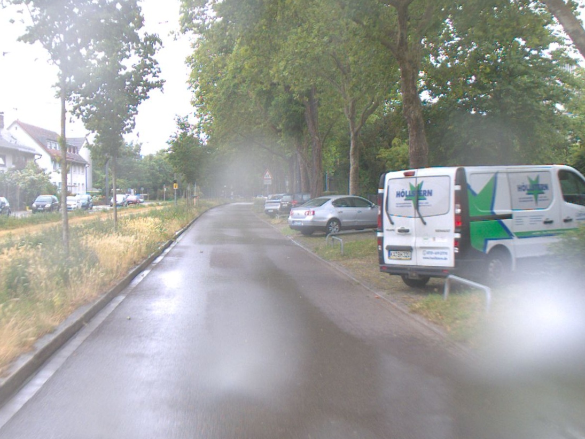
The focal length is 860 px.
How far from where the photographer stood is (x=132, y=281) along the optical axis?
595 inches

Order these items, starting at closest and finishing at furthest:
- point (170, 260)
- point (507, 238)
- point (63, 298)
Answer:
1. point (63, 298)
2. point (507, 238)
3. point (170, 260)

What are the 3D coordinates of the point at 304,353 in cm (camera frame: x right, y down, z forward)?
(12, 129, 874)

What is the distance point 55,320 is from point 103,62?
12.5 m

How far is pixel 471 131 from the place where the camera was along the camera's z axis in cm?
3266

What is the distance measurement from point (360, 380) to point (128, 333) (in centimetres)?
327

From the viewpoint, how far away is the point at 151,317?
36.0ft

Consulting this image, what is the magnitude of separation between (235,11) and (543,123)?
14227mm

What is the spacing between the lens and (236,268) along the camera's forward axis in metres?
18.2

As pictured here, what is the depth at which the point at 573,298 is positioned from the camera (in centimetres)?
1118

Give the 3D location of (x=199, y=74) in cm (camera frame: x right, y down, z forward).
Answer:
(-664, -992, 6128)

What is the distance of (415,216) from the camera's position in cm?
1409

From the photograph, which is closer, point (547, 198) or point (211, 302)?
point (211, 302)

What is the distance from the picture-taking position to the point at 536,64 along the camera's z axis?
34990 mm

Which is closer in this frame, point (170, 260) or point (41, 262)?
point (41, 262)

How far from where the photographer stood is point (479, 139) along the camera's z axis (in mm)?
32614

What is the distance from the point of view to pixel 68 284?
12.1 metres

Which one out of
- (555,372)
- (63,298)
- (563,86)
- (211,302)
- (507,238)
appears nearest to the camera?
(555,372)

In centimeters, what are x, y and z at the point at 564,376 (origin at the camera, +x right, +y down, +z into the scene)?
(222, 122, 725)

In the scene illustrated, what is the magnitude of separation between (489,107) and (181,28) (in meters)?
12.2

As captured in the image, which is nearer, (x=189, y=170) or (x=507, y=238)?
(x=507, y=238)

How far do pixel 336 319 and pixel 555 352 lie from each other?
372 cm

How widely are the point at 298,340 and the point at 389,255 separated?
17.6 feet
